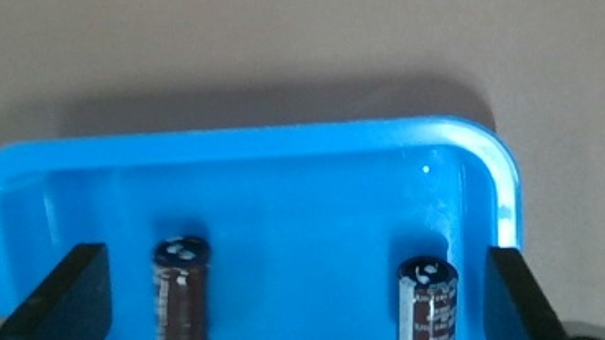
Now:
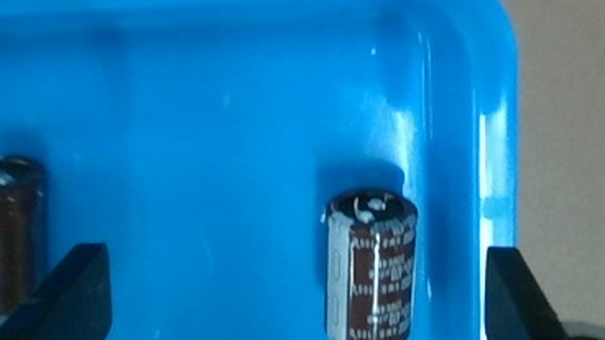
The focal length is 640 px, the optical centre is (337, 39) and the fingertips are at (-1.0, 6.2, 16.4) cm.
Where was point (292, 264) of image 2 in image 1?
[373, 307]
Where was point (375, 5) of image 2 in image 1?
[427, 147]
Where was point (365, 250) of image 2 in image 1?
[424, 303]
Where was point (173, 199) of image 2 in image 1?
[293, 264]
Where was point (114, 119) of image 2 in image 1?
[255, 214]
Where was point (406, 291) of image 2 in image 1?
[451, 328]
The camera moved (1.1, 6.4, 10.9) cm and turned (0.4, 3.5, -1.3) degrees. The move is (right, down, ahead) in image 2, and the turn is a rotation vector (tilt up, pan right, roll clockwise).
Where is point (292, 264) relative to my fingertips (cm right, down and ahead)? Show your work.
In image 1: (373, 307)
Lens distortion: small
Corrected for the turn = (373, 307) rotated by (-0.4, -3.5, 1.3) degrees = (328, 312)
Disparity in y = 312 - 264 = 48 px
Pixels from centre = 312 - 39 = 273 px
Depth = (focal length * move down - pixels from centre * move ahead) / disparity = (640 * 6.4 - 273 * 10.9) / 48 = (4096 - 2975.7) / 48 = 1120.3 / 48 = 23.3 cm
Right of the camera = (x - centre x) * depth / focal length = (292 - 337) * 23.3 / 640 = -1.6 cm
Down from the camera = (y - centre y) * depth / focal length = (264 - 39) * 23.3 / 640 = 8.2 cm
Offset = (right, down, depth) - fingertips = (-1.6, 8.2, 23.3) - (-1.0, 6.2, 16.4) = (-0.6, 2.0, 6.9) cm
Would the fingertips close on that exact spot? no
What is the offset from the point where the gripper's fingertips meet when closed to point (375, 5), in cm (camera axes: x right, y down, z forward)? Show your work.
In image 1: (427, 147)
Lens distortion: small
Corrected for the turn = (427, 147) rotated by (-0.4, -3.5, 1.3) degrees = (385, 152)
Disparity in y = 152 - 5 = 147 px
Pixels from centre = 152 - 39 = 113 px
Depth = (focal length * move down - pixels from centre * move ahead) / disparity = (640 * 6.4 - 113 * 10.9) / 147 = (4096 - 1231.7) / 147 = 2864.3 / 147 = 19.5 cm
Right of the camera = (x - centre x) * depth / focal length = (375 - 337) * 19.5 / 640 = 1.2 cm
Down from the camera = (y - centre y) * depth / focal length = (5 - 39) * 19.5 / 640 = -1.0 cm
Offset = (right, down, depth) - fingertips = (1.2, -1.0, 19.5) - (-1.0, 6.2, 16.4) = (2.2, -7.2, 3.1) cm
Would the fingertips close on that exact spot? no
